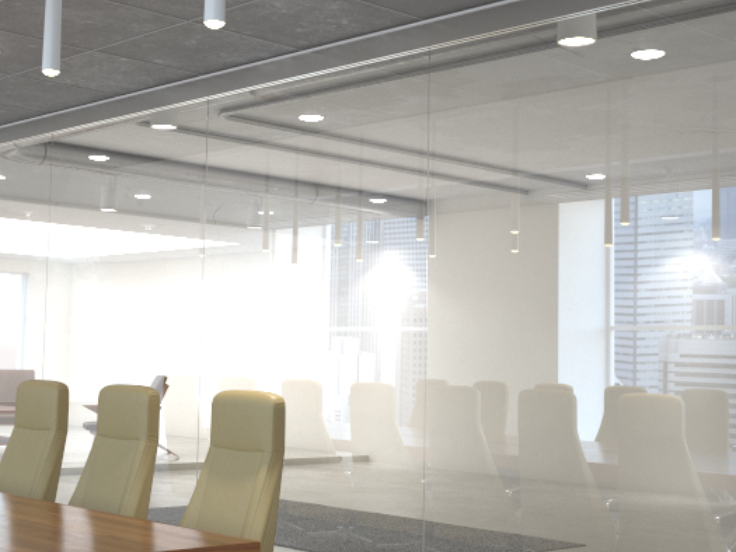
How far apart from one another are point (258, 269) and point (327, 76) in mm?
1323

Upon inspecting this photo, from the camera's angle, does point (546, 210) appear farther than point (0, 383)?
No

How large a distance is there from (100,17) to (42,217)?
10.5 ft

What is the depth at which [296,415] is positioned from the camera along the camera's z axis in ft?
25.3

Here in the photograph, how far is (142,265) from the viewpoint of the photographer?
892 cm

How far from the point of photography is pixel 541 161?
6561mm

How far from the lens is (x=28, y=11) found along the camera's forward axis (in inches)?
274

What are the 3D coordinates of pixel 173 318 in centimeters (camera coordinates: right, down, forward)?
(-136, 30, 862)

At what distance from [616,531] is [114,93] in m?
4.98

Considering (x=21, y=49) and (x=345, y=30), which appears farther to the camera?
(x=21, y=49)

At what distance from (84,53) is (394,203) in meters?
2.33

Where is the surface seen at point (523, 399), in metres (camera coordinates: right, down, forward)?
(0.79, 0.64, 6.55)

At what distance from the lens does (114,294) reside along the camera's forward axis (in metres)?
9.13

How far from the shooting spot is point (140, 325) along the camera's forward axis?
29.1 feet

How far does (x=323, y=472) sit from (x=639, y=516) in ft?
6.99

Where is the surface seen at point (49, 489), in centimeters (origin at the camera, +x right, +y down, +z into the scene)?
(-164, 110, 630)

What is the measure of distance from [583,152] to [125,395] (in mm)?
2593

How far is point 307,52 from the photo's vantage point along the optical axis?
25.6 feet

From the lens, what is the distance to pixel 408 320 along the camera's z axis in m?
7.12

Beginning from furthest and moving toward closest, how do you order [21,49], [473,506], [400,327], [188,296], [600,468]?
[188,296] → [21,49] → [400,327] → [473,506] → [600,468]

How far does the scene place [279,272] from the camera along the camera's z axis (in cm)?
789

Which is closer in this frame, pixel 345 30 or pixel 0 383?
pixel 345 30

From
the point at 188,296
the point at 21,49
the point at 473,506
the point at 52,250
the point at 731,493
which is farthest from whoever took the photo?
the point at 52,250
